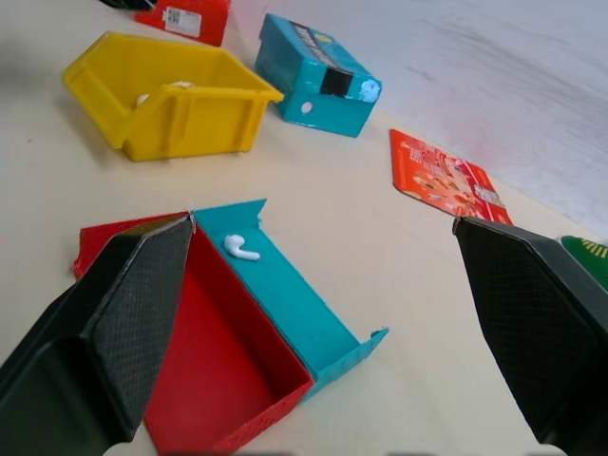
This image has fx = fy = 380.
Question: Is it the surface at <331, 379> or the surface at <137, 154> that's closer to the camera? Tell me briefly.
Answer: The surface at <331, 379>, I think.

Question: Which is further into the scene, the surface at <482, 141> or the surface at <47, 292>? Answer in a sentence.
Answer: The surface at <482, 141> is further.

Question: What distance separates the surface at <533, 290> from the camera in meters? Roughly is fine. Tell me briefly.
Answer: Around 0.07 metres.

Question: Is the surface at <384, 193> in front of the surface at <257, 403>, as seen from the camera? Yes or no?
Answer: No

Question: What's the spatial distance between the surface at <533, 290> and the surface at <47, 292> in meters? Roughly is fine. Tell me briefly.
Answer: Just about 0.25 metres.

